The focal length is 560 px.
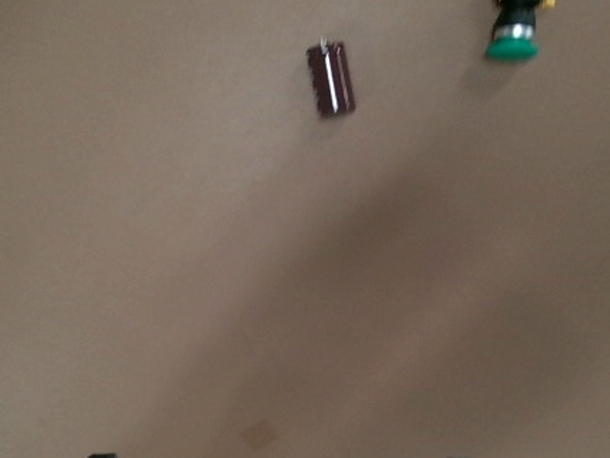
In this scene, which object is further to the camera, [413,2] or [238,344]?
[238,344]

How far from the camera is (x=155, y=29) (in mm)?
446

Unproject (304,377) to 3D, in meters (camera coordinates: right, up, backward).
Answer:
(0.000, -0.134, -0.493)

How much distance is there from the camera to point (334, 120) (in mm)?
456

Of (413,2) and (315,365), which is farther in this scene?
(315,365)

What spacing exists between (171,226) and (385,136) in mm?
194

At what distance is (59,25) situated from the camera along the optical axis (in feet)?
1.466

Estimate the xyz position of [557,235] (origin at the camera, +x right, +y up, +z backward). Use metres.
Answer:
(0.217, -0.005, -0.468)

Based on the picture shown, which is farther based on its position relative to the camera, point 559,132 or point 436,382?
point 436,382

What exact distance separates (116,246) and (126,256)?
12mm

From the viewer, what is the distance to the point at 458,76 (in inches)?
17.66

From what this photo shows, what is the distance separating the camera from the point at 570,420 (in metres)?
0.496

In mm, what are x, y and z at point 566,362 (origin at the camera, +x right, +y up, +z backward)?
(238, -121, -487)

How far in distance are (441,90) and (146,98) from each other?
0.237m

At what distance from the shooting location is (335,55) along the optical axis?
42.6 cm

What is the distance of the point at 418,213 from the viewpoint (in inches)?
18.40

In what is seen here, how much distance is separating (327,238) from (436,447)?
0.224 metres

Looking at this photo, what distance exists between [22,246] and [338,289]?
0.892ft

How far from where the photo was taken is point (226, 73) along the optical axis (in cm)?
45.1

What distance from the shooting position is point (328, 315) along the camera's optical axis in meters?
0.483

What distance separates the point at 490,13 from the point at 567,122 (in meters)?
0.108
